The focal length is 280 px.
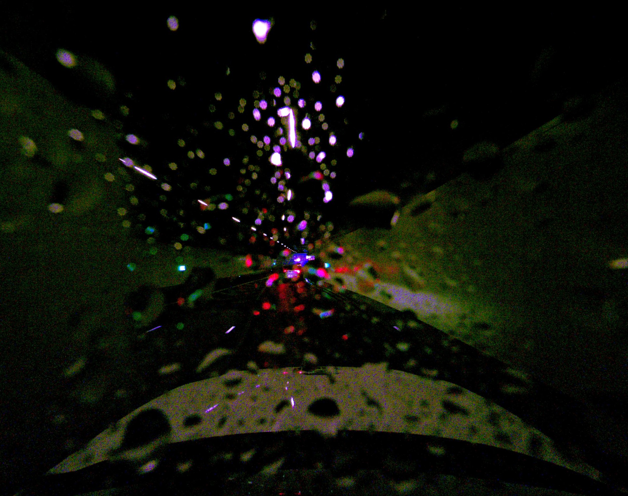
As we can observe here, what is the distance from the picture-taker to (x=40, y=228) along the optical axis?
2.18 meters

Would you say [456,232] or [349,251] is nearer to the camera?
[456,232]

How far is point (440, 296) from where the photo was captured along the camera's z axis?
229 inches

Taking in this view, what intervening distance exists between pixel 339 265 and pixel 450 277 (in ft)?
37.5

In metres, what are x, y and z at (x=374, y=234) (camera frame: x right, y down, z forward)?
(2.34, -0.50, 10.64)

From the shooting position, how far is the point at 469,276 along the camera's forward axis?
4783 millimetres

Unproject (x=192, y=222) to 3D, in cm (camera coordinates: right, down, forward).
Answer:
(-970, -197, 2220)

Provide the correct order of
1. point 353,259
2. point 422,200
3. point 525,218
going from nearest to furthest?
point 525,218 < point 422,200 < point 353,259

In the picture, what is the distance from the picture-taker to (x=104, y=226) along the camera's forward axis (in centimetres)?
283

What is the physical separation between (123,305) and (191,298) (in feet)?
34.0

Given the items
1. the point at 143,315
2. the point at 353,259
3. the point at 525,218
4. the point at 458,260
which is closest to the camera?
the point at 143,315

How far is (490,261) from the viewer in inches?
166

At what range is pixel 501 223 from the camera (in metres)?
3.98

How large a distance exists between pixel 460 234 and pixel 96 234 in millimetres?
5352

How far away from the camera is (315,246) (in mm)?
28889

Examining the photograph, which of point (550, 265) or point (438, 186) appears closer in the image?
point (550, 265)

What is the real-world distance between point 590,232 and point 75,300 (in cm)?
488

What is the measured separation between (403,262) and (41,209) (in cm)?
750

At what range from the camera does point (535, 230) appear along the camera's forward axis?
3.38 metres

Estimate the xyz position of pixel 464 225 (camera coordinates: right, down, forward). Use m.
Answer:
(2.66, -0.39, 4.93)

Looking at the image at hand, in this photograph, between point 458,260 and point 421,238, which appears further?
point 421,238

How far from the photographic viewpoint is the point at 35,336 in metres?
2.07

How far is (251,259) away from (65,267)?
4194cm
